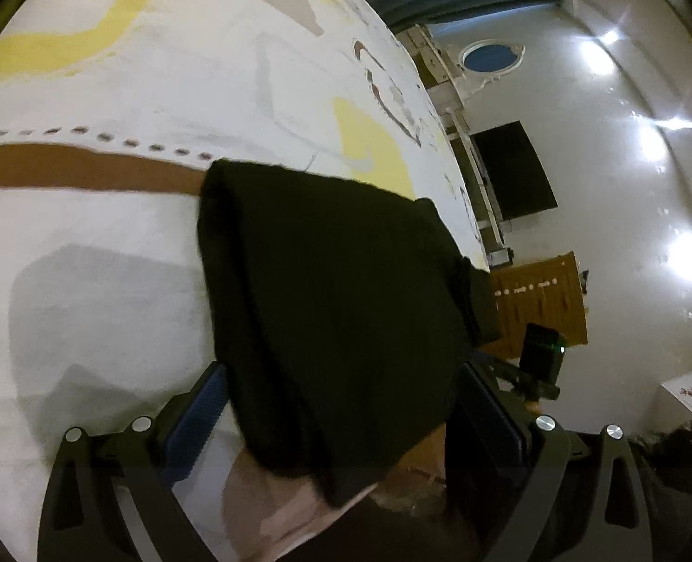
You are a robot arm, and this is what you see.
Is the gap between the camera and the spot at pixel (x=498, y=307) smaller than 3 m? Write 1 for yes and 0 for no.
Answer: 1
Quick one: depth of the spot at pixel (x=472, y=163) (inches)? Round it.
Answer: 74 in
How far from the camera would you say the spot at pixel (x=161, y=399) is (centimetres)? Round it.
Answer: 7 cm
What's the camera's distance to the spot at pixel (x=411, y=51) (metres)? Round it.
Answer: 2.00 m
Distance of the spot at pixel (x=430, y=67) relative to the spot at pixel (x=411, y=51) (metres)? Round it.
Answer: 0.32 m
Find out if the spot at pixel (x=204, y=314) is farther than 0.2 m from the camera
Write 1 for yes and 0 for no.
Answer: 0
